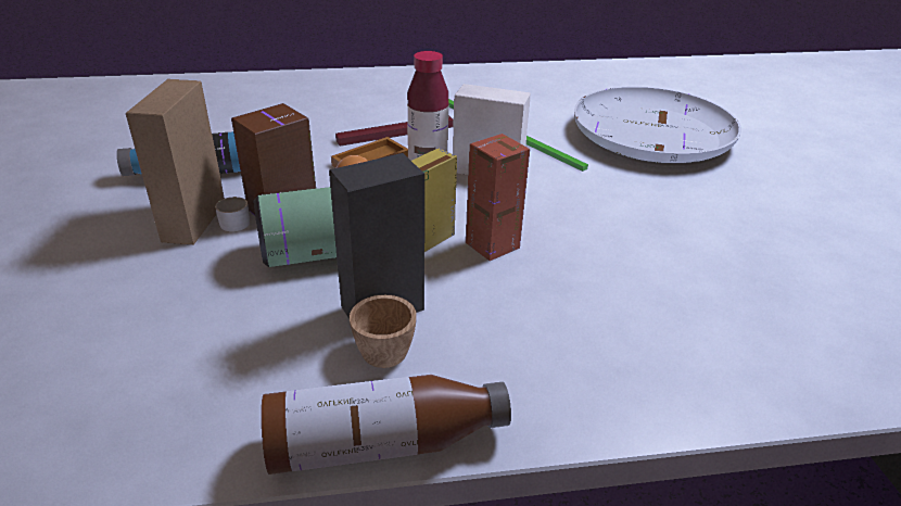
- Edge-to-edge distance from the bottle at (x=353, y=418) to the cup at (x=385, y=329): 4.0 centimetres
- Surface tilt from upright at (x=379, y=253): 0 deg
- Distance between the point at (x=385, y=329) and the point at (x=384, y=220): 9.4 centimetres
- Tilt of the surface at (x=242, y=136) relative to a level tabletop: 90 deg
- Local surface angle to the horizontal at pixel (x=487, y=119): 90 deg
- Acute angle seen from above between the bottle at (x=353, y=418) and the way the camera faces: 78 deg
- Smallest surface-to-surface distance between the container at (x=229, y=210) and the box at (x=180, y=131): 0.9 centimetres
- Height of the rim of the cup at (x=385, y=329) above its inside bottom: 3.2 centimetres
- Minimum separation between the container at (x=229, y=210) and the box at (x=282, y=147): 0.7 centimetres
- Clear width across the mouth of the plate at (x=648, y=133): 19.9 centimetres
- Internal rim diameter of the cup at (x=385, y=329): 4.4 centimetres
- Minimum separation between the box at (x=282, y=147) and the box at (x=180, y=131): 2.8 centimetres
